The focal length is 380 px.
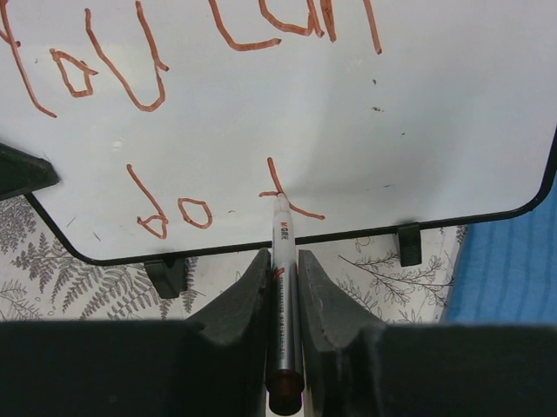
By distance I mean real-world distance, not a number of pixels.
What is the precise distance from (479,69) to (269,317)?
0.14 metres

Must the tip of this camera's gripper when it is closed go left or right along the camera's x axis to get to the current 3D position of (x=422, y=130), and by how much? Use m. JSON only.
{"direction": "right", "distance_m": 0.068}

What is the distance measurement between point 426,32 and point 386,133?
48mm

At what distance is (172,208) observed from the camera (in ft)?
0.76

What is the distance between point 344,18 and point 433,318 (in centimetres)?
18.2

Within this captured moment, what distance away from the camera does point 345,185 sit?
20.9 centimetres

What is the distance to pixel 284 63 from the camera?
172 mm

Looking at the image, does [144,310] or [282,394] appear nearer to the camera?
[282,394]

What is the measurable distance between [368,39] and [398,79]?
0.02m

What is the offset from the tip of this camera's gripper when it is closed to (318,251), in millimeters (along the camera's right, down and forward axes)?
(24, 10, 110)

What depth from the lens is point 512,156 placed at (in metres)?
0.19

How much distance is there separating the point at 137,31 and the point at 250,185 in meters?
0.09

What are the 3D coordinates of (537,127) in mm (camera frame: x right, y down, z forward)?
(126, -40, 179)

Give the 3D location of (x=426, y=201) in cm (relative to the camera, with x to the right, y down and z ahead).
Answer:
(8.3, -0.4, 21.0)

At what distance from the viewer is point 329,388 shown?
0.176ft

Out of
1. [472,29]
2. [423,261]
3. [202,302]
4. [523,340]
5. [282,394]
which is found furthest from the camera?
[202,302]

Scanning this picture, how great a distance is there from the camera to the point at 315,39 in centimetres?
16.5

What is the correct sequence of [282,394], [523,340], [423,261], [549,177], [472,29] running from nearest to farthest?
[523,340] < [282,394] < [472,29] < [549,177] < [423,261]

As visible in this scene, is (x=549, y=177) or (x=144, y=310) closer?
(x=549, y=177)

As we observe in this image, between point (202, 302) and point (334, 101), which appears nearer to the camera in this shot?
point (334, 101)

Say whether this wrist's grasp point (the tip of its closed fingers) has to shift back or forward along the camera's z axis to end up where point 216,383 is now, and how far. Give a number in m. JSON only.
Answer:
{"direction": "back", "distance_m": 0.098}

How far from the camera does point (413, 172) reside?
0.20 m

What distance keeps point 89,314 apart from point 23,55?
0.18 m

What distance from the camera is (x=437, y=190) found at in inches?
8.07

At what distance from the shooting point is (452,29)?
158mm

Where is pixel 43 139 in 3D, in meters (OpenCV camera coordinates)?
(-0.127, -0.037, 0.206)

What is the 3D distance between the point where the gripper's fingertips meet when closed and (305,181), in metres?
0.07
